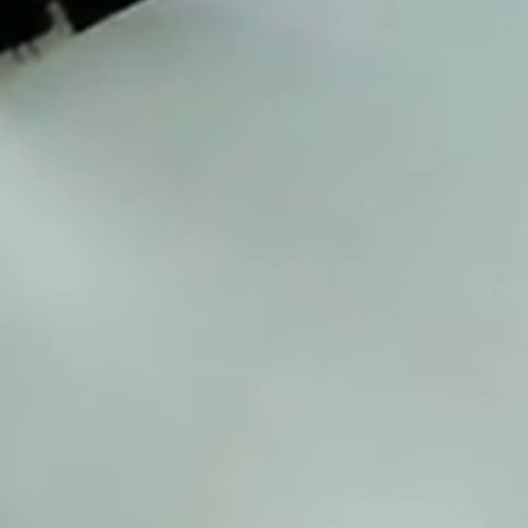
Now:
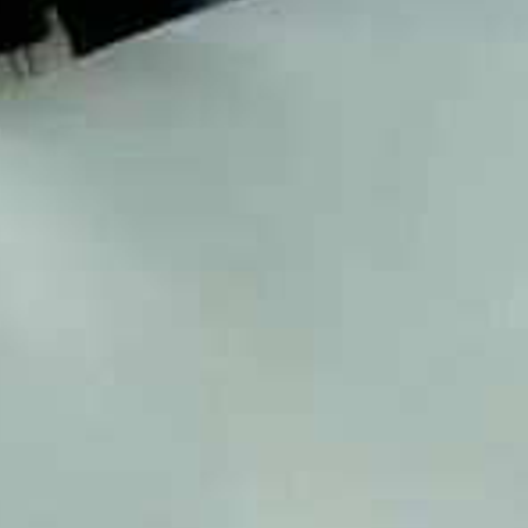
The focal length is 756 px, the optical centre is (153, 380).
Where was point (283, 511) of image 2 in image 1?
[325, 456]
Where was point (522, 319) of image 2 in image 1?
out of view
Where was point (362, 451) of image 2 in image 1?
[402, 385]
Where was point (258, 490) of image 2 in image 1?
[297, 437]
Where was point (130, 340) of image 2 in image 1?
[150, 299]
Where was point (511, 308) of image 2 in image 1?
out of view
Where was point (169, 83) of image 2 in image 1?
[169, 47]
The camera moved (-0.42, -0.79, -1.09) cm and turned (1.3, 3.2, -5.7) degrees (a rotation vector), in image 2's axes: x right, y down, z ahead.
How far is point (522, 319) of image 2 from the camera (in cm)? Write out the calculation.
In image 1: out of view, so can't triangulate
Estimated depth: about 21.2 cm
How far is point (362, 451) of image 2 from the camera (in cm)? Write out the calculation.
In image 1: (402, 385)
Lens distortion: too large to triangulate
Estimated depth: about 19.2 cm
